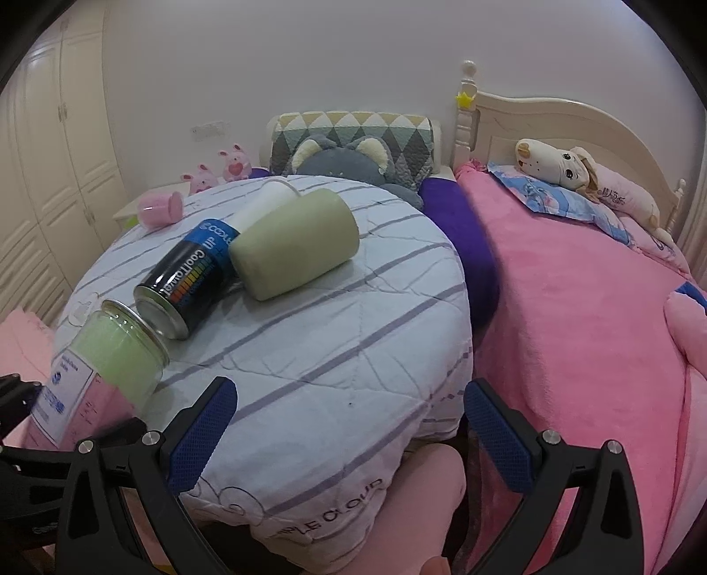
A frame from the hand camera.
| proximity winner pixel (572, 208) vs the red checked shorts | red checked shorts not found |
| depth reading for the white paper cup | 0.265 meters |
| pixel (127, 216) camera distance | 1.105 meters |
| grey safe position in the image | not in this picture |
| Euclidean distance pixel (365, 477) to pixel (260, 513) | 0.070 meters |
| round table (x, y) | (332, 336) |
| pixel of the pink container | (161, 208) |
